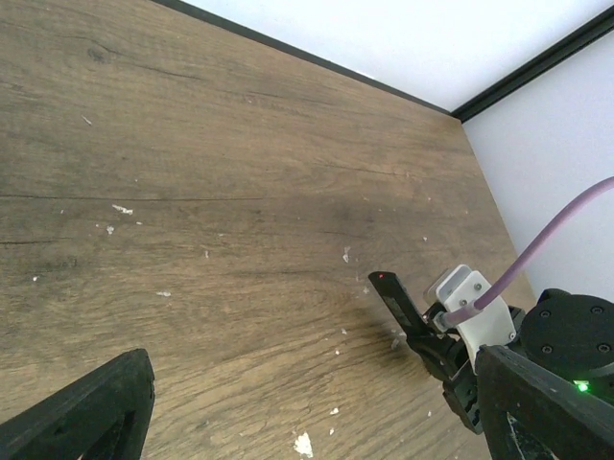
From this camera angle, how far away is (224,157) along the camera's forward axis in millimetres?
364

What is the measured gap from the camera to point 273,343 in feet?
1.055

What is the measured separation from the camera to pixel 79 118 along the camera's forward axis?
0.941ft

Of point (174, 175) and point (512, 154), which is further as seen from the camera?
point (512, 154)

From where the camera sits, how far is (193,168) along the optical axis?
33.7 cm

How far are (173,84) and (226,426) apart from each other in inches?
12.00

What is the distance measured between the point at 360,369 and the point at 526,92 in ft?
2.372

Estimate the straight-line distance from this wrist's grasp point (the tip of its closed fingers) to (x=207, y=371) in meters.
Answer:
0.208

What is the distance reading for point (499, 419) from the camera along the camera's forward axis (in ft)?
0.248

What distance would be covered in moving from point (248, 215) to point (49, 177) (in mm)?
159

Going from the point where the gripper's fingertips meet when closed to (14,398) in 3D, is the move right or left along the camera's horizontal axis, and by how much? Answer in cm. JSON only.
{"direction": "left", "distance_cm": 16.3}

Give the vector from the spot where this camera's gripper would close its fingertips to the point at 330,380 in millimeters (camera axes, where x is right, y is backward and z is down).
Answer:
(17, -249, 101)

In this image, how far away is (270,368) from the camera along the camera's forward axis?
31.0 cm

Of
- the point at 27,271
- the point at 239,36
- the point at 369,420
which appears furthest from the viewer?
the point at 239,36

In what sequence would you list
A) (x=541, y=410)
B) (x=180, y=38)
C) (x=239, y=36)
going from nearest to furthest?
(x=541, y=410)
(x=180, y=38)
(x=239, y=36)

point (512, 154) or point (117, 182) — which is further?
point (512, 154)

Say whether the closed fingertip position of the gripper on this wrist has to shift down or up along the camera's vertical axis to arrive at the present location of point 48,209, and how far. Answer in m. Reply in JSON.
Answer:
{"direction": "up", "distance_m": 0.051}

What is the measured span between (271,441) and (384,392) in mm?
140

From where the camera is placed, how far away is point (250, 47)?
45.7cm

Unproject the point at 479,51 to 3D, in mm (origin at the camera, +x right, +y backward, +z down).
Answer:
(310, -684, -335)

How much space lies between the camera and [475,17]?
599 mm

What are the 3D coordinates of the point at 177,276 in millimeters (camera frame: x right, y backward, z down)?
(-103, -289, 33)

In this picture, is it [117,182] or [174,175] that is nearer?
[117,182]

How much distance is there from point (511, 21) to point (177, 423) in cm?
75.4

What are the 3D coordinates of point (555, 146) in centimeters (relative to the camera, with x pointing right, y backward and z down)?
(49.0, -74.4, -17.5)

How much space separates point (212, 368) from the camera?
280 millimetres

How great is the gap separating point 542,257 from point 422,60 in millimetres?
458
